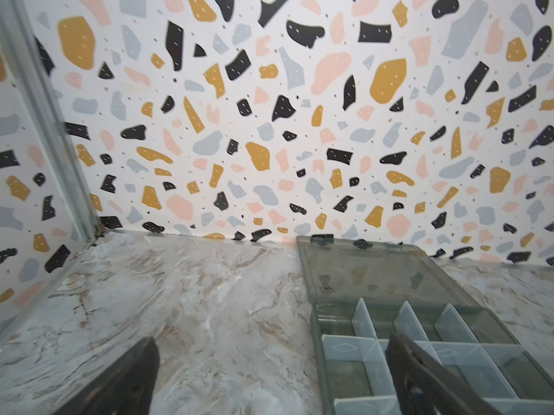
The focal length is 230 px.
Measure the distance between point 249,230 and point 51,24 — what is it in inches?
18.03

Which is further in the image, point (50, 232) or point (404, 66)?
point (50, 232)

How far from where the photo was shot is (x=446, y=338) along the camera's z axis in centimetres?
36.3

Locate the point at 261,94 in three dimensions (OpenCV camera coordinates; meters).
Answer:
(-0.026, -0.181, 0.408)

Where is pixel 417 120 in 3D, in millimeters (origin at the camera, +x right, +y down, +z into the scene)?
(255, -149, 434)

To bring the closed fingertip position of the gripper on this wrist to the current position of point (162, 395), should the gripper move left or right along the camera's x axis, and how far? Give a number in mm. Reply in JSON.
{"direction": "left", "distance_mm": 138}

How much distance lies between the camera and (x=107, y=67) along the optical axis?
1.261ft

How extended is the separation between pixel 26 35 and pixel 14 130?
5.31 inches

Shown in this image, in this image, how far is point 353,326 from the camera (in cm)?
37.4

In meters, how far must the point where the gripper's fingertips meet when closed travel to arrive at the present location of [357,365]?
0.30

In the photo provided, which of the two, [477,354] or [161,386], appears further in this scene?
[477,354]

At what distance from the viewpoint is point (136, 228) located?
0.54m

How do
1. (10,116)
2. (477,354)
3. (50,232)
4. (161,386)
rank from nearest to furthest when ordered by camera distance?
1. (161,386)
2. (477,354)
3. (10,116)
4. (50,232)

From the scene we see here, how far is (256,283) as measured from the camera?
433mm

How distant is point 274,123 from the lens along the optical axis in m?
0.43

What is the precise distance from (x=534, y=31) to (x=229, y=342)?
0.64 metres

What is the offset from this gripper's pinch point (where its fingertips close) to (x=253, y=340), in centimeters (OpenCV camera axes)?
(-3.4, 13.4, 25.1)

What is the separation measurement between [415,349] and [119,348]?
38.0 centimetres

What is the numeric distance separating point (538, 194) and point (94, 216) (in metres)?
0.96

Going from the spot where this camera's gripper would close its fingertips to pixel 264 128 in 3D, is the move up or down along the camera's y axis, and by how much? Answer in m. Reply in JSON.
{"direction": "up", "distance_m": 0.190}

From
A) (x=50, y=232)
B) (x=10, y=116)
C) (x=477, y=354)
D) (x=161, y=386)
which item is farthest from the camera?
(x=50, y=232)

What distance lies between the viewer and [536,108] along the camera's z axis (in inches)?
16.79

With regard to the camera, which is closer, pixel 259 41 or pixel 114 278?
pixel 259 41

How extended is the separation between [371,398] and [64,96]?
0.62 metres

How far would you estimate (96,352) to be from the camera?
0.31 meters

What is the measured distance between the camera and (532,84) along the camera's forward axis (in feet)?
1.34

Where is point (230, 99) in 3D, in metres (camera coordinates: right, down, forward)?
(-0.082, -0.175, 0.410)
